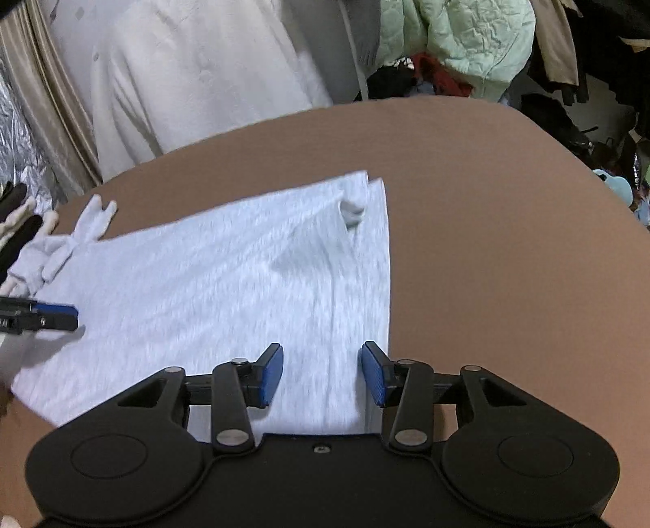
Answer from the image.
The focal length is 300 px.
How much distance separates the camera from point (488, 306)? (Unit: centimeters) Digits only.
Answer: 14.8
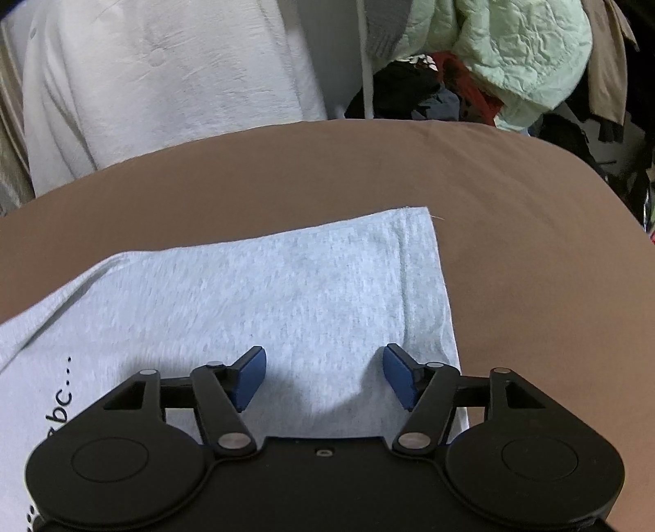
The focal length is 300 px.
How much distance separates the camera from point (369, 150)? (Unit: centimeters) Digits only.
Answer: 31.5
